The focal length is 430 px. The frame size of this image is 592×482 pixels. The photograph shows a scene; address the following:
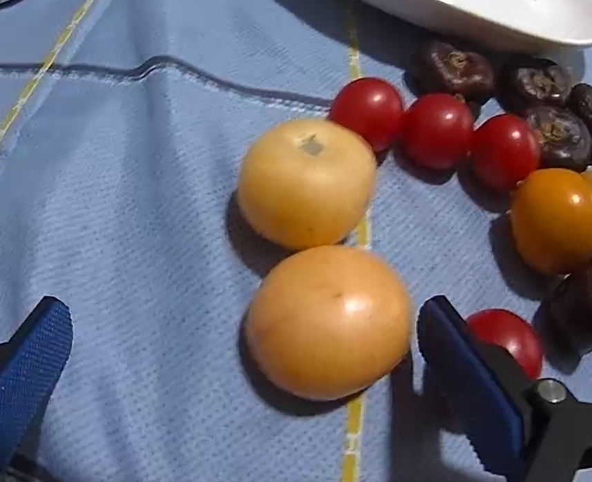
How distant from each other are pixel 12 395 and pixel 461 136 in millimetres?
162

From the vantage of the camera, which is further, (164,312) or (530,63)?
(530,63)

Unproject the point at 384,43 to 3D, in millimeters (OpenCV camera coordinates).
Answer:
(49, -101, 203)

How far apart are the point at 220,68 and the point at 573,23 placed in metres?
0.25

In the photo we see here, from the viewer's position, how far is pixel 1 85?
15.8 cm

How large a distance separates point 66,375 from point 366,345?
3.27 inches

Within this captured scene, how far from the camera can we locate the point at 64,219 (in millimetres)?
130

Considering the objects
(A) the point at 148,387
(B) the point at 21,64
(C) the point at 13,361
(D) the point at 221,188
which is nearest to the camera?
(C) the point at 13,361

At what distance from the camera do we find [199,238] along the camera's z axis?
0.14m

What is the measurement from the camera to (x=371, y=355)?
0.335 feet

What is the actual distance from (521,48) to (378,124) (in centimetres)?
10.9

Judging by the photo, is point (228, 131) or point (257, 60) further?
point (257, 60)

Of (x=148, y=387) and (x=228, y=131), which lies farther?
(x=228, y=131)

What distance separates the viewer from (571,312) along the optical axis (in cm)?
12.0

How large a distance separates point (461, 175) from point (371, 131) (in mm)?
47

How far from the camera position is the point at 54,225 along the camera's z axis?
0.422 feet

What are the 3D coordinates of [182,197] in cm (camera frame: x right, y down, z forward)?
(-3.9, -1.5, 14.1)

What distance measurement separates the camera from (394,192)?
157 mm

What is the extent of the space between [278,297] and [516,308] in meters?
0.09

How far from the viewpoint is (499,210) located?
0.16m

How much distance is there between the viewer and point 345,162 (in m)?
0.12

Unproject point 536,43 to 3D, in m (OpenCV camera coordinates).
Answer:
(0.125, -0.092, 0.172)

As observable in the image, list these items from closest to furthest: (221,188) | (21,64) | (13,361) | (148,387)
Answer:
(13,361)
(148,387)
(221,188)
(21,64)
